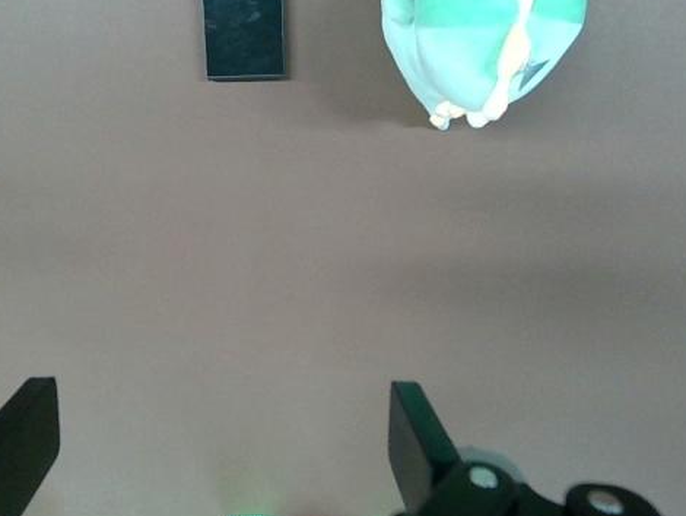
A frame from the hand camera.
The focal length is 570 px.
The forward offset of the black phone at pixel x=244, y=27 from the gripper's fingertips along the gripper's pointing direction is 371 millimetres.
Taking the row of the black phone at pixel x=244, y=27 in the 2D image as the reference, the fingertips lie below it.
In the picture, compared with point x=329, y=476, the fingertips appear higher.
